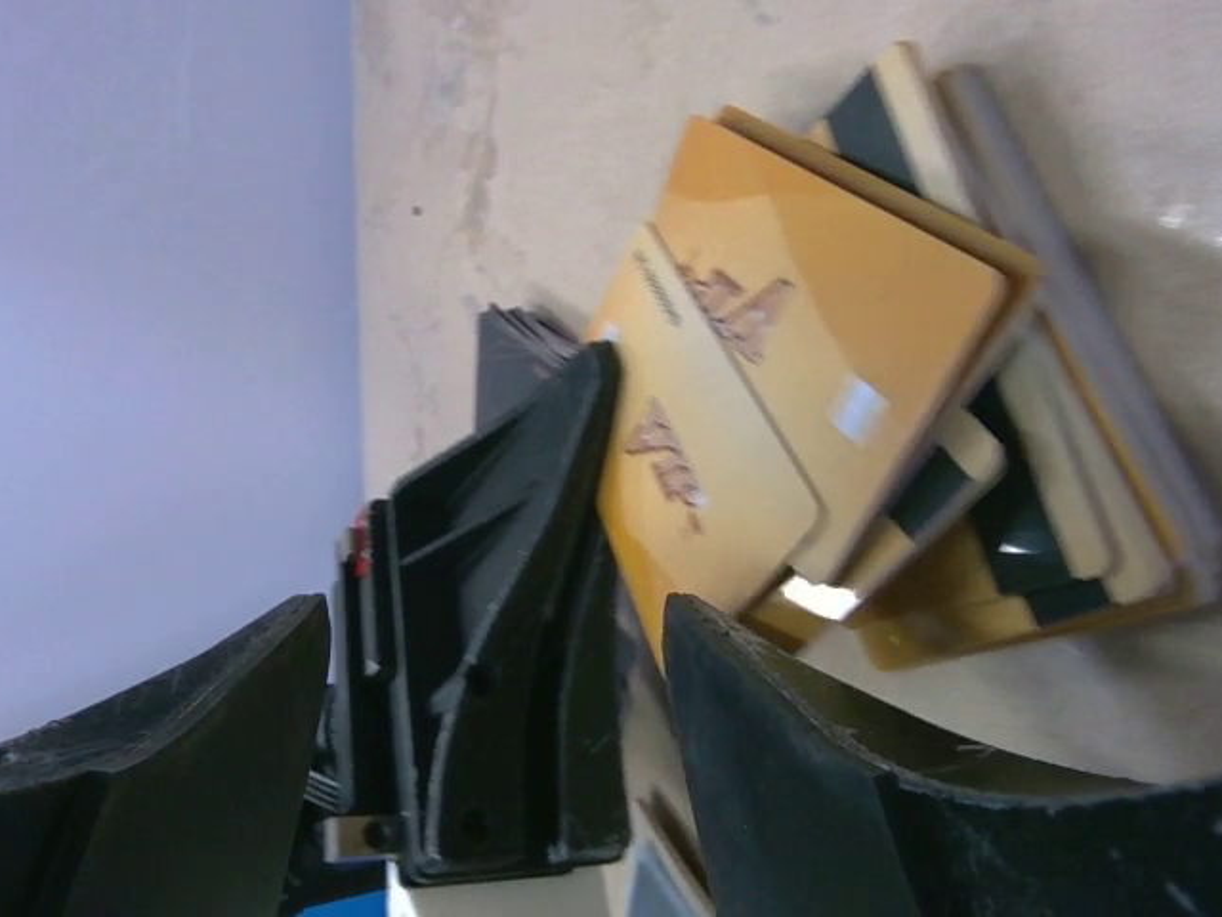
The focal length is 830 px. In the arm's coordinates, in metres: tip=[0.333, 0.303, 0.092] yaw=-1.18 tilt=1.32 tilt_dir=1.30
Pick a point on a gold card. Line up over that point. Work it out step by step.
Gold card: pixel (709, 505)
Where the gripper would land: (853, 575)
Error right in the image ≈ 0.003 m
Error up in the image ≈ 0.018 m
Image right, in the arm's axes = (cos(yaw), sin(yaw)) = (cos(-1.18), sin(-1.18)) = (0.381, -0.925)
Image up, in the arm's axes = (-sin(yaw), cos(yaw)) = (0.925, 0.381)
Move = error right * image right + error up * image up = 0.003 * (0.381, -0.925) + 0.018 * (0.925, 0.381) = (0.018, 0.004) m
New position = tip + move = (0.333, 0.303) + (0.018, 0.004) = (0.351, 0.307) m
Length of the move = sqrt(0.018^2 + 0.004^2) = 0.018 m
Already lined up (within 0.02 m)? 0.018 < 0.02, so yes
